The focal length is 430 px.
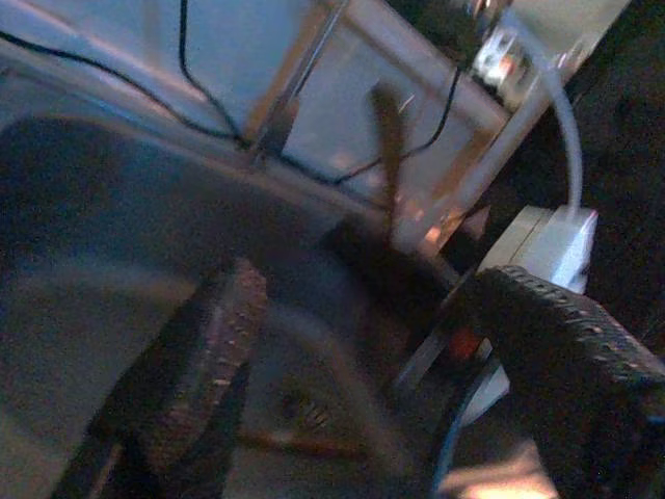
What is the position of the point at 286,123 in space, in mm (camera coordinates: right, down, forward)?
(-59, -153, 488)

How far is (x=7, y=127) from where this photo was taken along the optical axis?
0.30 m

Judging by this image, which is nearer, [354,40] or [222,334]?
[222,334]

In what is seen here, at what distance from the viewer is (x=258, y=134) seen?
19.57 inches

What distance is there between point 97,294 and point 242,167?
0.645ft

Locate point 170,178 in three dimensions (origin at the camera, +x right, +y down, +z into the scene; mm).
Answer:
(-170, -79, 429)

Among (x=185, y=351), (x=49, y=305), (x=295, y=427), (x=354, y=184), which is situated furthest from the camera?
(x=354, y=184)

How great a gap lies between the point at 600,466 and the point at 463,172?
0.61 meters

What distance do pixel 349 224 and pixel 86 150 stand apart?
0.31 metres

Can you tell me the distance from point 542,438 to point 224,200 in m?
0.44

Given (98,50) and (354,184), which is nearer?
(98,50)

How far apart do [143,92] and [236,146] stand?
0.358 ft

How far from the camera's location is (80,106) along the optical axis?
356 mm

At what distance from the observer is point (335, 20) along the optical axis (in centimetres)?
46.7

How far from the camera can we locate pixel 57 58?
0.40 metres

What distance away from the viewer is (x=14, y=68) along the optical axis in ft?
1.12

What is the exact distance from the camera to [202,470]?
6.3cm

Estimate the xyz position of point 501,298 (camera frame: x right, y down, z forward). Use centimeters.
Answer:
(3.7, 1.0, 9.4)

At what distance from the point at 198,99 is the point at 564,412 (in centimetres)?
49.4

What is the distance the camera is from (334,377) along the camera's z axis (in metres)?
0.55

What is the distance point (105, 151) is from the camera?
0.38 m

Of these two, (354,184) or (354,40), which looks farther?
(354,184)

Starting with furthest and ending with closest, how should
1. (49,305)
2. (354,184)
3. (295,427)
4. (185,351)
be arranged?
(354,184), (295,427), (49,305), (185,351)
